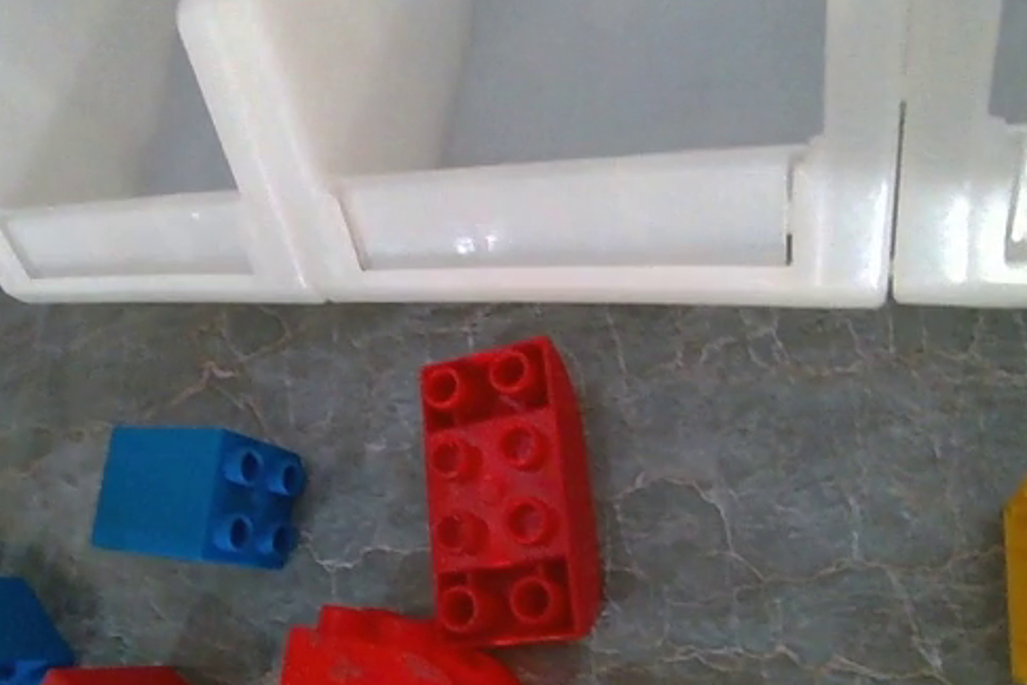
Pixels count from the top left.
With the photo rotated by two full turns, is the blue lego seen at (x=191, y=493) to the right or left of the red lego seen at (x=372, y=677)? Answer in JSON. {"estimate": "left"}
A person stands opposite the camera, facing it. Is 'reach right from the blue lego seen at (x=191, y=493)' the right advice for getting the red lego seen at (x=372, y=677)? Answer in JSON. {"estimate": "no"}
